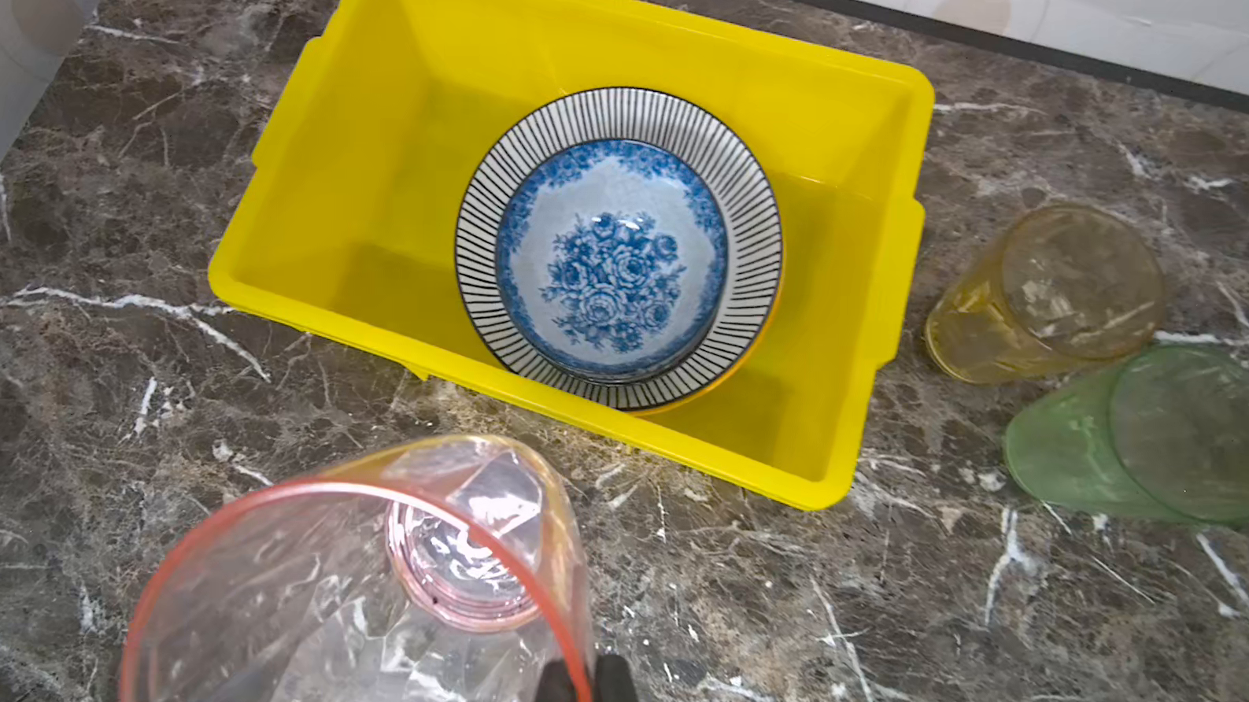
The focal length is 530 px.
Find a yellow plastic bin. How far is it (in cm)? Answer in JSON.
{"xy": [453, 44], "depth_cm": 38.9}
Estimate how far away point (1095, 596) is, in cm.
32.8
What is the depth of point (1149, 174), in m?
0.39
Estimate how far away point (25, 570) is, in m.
0.37
